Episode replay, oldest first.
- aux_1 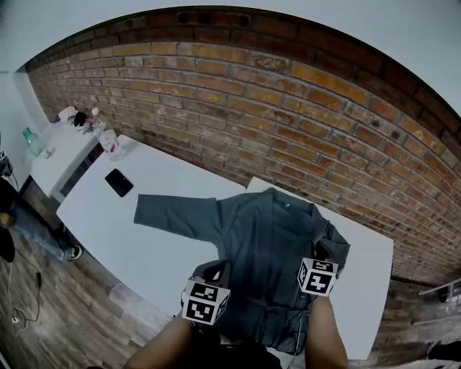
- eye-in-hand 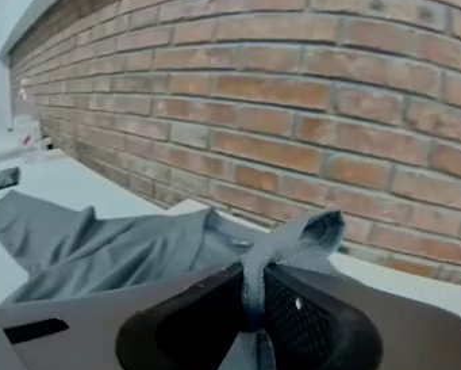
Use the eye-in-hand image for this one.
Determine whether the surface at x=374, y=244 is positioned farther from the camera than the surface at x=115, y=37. No.
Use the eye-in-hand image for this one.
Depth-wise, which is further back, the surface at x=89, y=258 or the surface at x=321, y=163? the surface at x=321, y=163
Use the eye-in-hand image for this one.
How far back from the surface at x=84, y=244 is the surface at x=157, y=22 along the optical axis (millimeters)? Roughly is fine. It's 97mm deeper.
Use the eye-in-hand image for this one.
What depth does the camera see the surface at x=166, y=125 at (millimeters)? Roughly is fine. 486mm.
